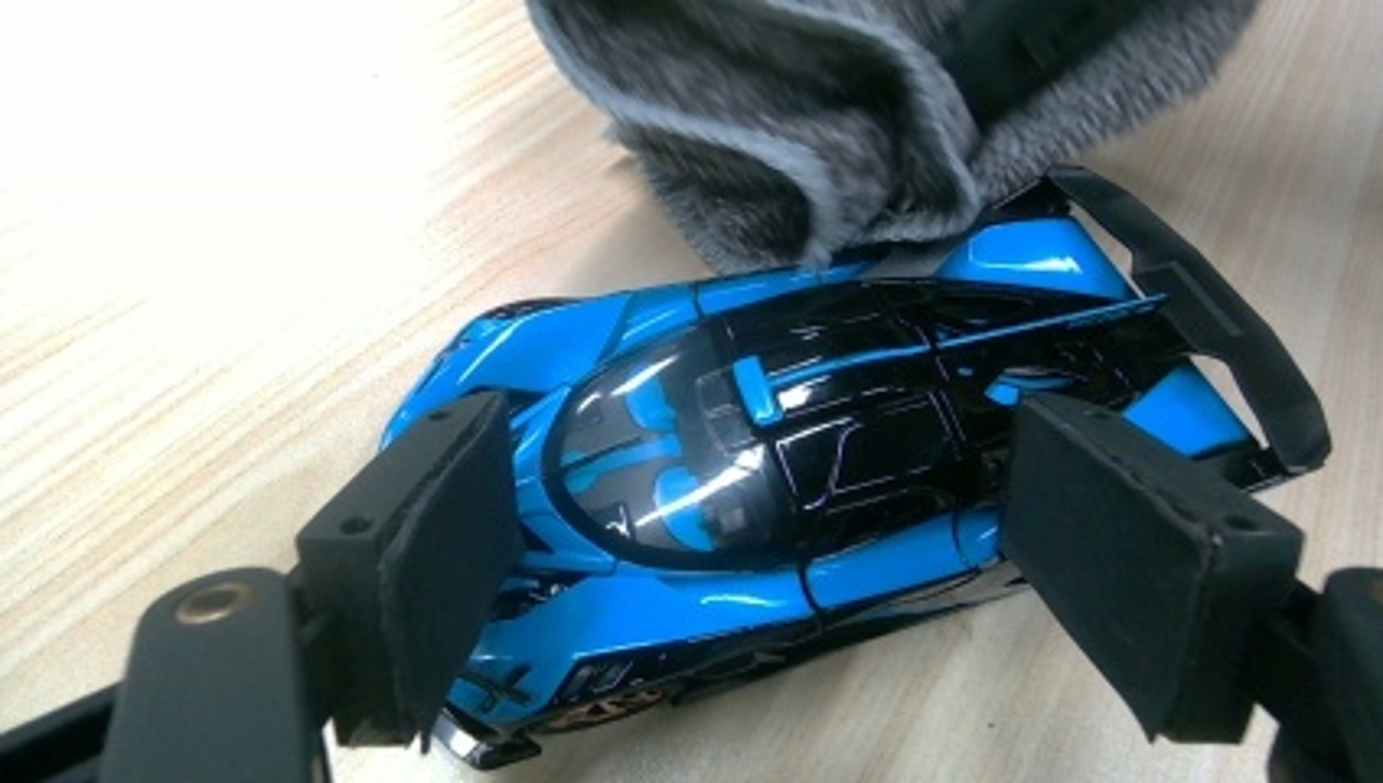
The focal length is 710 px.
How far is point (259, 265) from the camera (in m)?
0.154
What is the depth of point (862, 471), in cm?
10.1
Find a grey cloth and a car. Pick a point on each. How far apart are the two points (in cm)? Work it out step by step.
Grey cloth: pixel (804, 138), depth ≈ 12.4 cm
Car: pixel (761, 415), depth ≈ 10.1 cm
Gap in the image plane ≈ 4.9 cm
Depth gap = 12.4 - 10.1 = 2.3 cm
Distance = √(gap in the image plane² + depth gap²) = √(4.9² + 2.3²) = 5.4 cm
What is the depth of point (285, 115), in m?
0.180
